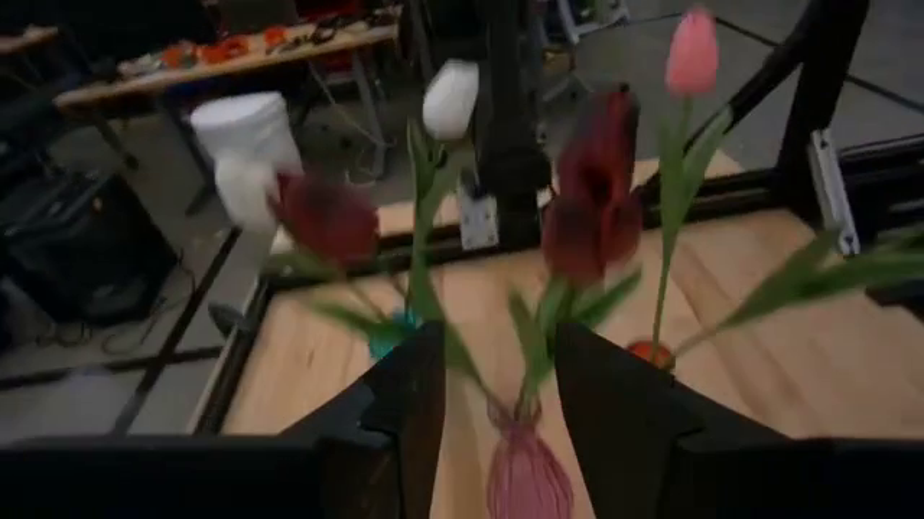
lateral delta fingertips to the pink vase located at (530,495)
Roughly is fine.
Right 4 cm.
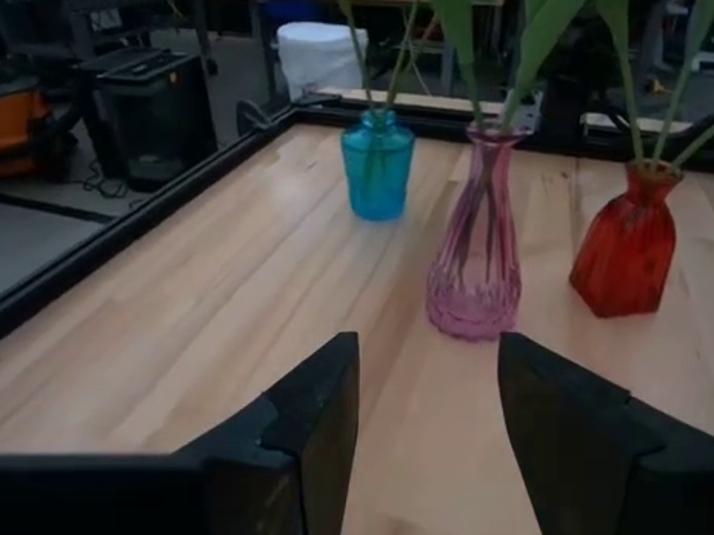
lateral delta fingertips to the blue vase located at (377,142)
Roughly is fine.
Left 2 cm.
